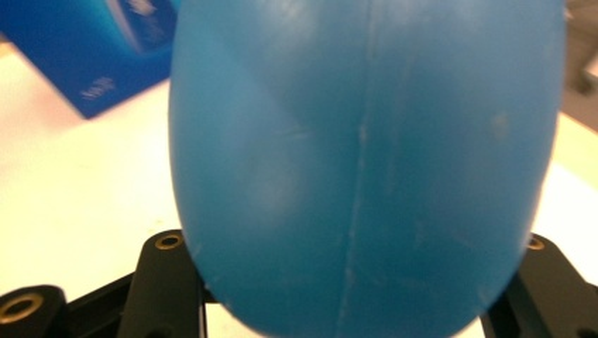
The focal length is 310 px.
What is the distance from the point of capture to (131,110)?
1.267ft

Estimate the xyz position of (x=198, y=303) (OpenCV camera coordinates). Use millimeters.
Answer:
(-21, 28, 63)

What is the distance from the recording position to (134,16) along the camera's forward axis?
325 millimetres

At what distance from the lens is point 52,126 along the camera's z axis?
0.384m

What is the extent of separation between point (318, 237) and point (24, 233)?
0.376 metres

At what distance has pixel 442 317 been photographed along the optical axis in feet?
0.203

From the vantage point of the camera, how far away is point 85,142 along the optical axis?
363 millimetres

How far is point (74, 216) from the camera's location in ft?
1.017

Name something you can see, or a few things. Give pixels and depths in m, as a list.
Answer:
- bottle (360,162): 0.051 m

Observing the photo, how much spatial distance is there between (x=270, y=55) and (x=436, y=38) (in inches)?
1.01

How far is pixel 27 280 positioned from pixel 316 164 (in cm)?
35.2

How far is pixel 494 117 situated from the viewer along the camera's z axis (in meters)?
0.050

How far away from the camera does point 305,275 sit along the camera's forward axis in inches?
2.28

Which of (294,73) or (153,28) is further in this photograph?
(153,28)

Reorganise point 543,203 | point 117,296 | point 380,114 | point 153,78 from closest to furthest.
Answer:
1. point 380,114
2. point 117,296
3. point 543,203
4. point 153,78

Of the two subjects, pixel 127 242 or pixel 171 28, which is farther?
pixel 171 28

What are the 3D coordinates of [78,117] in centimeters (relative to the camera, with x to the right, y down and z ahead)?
(-28.1, -6.5, 38.8)

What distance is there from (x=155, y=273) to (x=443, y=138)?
6.7 cm
